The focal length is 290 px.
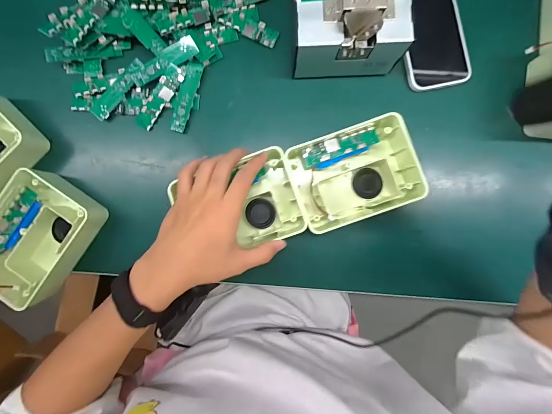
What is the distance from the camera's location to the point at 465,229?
0.383 m

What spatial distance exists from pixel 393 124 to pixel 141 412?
0.398 metres

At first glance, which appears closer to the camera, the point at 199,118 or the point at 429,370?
the point at 199,118

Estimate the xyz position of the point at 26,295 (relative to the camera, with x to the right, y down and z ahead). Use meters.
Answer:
(-0.301, 0.105, 0.349)

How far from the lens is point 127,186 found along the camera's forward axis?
393 mm

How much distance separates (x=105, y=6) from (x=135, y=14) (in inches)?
1.65

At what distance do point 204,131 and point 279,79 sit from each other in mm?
122

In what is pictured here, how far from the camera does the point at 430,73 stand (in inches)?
14.41

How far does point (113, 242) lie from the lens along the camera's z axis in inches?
16.40

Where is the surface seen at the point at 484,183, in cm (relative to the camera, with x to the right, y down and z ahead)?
(26.3, -3.1, 37.7)

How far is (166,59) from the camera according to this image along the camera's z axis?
1.193 ft

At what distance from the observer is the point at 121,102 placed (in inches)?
14.72

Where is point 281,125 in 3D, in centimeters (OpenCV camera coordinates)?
(0.7, -11.1, 38.6)

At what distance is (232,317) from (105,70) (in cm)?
39.0

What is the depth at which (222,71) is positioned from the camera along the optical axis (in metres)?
0.379

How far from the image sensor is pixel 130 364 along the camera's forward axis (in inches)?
23.43

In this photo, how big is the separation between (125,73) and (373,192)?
35.7cm

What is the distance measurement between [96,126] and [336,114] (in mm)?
325

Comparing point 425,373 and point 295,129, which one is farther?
point 425,373

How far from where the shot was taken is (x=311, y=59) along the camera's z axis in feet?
1.175

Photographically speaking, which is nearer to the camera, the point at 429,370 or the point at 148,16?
the point at 148,16
